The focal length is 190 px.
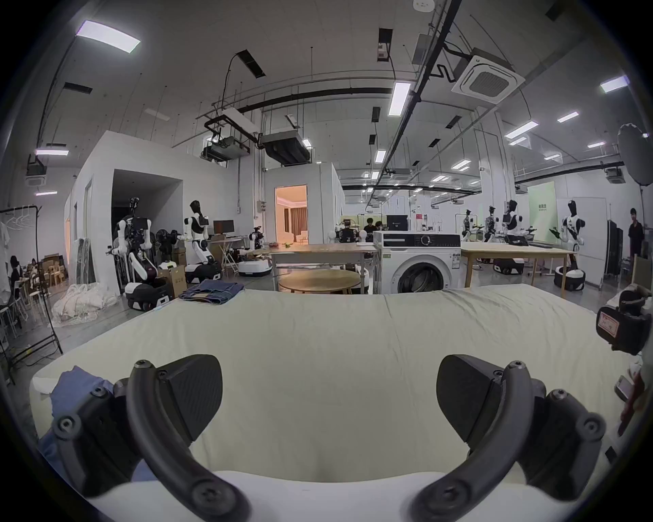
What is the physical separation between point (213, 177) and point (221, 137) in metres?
1.219

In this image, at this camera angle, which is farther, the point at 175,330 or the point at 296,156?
the point at 296,156

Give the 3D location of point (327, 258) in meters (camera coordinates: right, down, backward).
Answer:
(0.008, -0.024, -1.498)

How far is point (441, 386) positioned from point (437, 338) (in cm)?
47.0

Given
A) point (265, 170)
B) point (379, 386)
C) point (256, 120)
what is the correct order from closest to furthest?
point (379, 386)
point (256, 120)
point (265, 170)

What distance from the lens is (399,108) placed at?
302.6 cm

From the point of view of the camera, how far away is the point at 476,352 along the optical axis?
1.171ft

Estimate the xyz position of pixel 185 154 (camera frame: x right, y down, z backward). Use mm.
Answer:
(-3593, -2746, -3585)

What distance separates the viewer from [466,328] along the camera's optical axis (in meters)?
0.476

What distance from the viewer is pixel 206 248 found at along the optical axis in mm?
3236

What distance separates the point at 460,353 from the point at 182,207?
17.418 feet

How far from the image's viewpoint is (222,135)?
428.6cm

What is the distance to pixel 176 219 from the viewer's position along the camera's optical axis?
12.396ft

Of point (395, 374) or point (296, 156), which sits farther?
point (296, 156)

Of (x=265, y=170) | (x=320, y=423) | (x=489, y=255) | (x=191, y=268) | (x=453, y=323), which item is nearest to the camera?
(x=320, y=423)

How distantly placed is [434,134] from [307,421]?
994.3cm

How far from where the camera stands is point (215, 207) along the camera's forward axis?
492.1cm

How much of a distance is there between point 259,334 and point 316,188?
6127 millimetres

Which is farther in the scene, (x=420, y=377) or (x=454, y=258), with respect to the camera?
(x=454, y=258)

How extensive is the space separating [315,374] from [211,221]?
5.602 meters

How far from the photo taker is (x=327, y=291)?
1.429 meters

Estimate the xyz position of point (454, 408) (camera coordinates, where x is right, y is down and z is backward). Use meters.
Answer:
(0.063, 0.072, -0.063)

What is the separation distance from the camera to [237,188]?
218.58 inches
